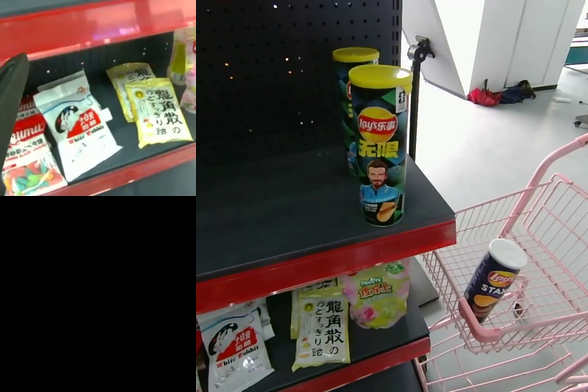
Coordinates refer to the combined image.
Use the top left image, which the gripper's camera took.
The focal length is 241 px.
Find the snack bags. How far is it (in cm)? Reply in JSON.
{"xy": [157, 113], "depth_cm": 59.9}
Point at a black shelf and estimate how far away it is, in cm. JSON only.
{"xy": [91, 21], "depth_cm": 22.1}
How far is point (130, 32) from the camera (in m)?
0.236
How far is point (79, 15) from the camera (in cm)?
21.6
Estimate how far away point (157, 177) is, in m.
0.890
